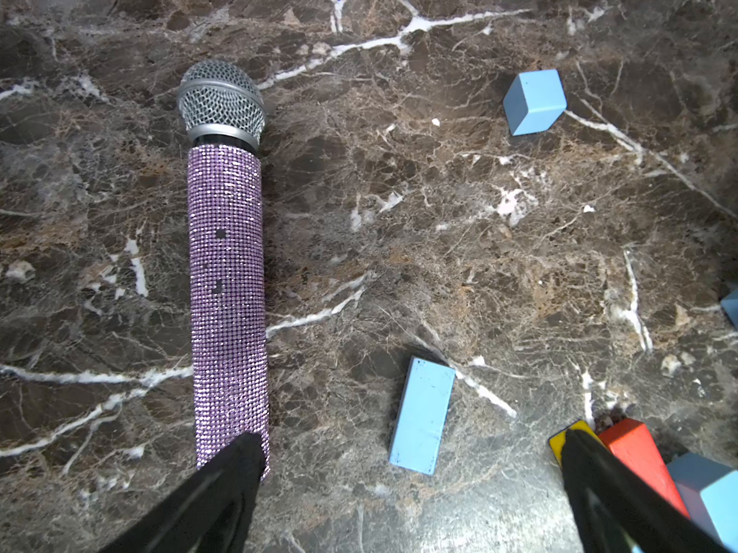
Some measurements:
> What move in the plane perpendicular to the gripper's axis makes the tool tip face the lone blue cube head-on in cm? Number only. Count right and down as positive.
[9.1, -8.8]
> How far forward is the purple glitter microphone, measured from the fingertips along where the gripper points in cm? Number only.
9.2
> Follow the gripper's pointing line: does it get within 4 centimeters of the blue bar?
no
> In the gripper's own frame, where vertically is the purple glitter microphone compared with the gripper's line of pointing in cm? Number only. Positive means down.
-1.0
> How much reach is still needed along the approach axis to get level with the blue bar in cm? Number only.
7.1
> how far sideways is the purple glitter microphone from the tool tip
In cm, please. Number only. Count right as positive.
-10.1
> Along the gripper's pointing direction, how far is the fingertip plane from the lone blue cube in cm? Number only.
18.6
